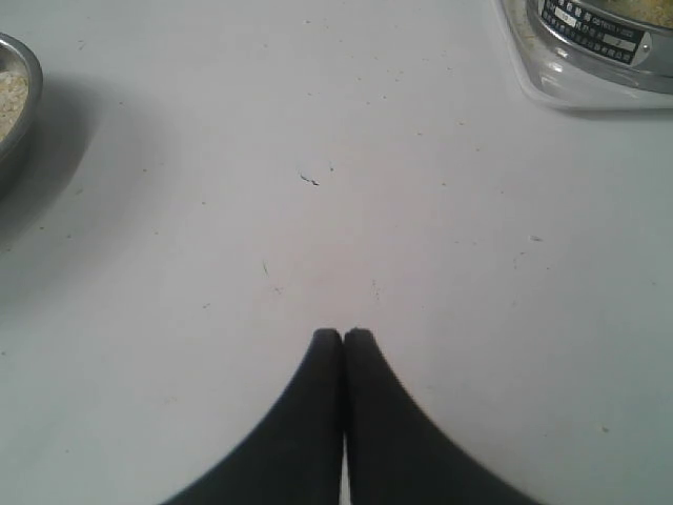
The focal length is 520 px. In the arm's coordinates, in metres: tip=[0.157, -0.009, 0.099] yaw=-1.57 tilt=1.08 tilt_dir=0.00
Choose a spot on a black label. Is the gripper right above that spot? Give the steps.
Black label: at (602, 36)
Where the gripper would land: (337, 495)
Error right in the image ≈ 0.177 m
Error up in the image ≈ 0.273 m
Image right, in the arm's axes = (cos(yaw), sin(yaw)) = (cos(-1.57), sin(-1.57)) = (0.001, -1.000)
Image up, in the arm's axes = (-sin(yaw), cos(yaw)) = (1.000, 0.001)
Move = error right × image right + error up × image up = 0.177 × (0.001, -1.000) + 0.273 × (1.000, 0.001) = (0.273, -0.177) m
Goal = tip + move = (0.157, -0.009) + (0.273, -0.177) = (0.430, -0.186) m
Length of the move = √(0.273² + (-0.177)²) = 0.325 m
Lined up (within 0.02 m)? 0.325 ≥ 0.02, so no
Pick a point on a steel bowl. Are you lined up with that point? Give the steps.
Steel bowl: at (17, 58)
Where the gripper would land: (337, 495)
Error right in the image ≈ -0.218 m
Error up in the image ≈ 0.267 m
Image right, in the arm's axes = (cos(yaw), sin(yaw)) = (cos(-1.57), sin(-1.57)) = (0.001, -1.000)
Image up, in the arm's axes = (-sin(yaw), cos(yaw)) = (1.000, 0.001)
Move = error right × image right + error up × image up = -0.218 × (0.001, -1.000) + 0.267 × (1.000, 0.001) = (0.267, 0.218) m
Goal = tip + move = (0.157, -0.009) + (0.267, 0.218) = (0.424, 0.209) m
Length of the move = √(0.267² + 0.218²) = 0.345 m
Lined up (within 0.02 m)? 0.345 ≥ 0.02, so no
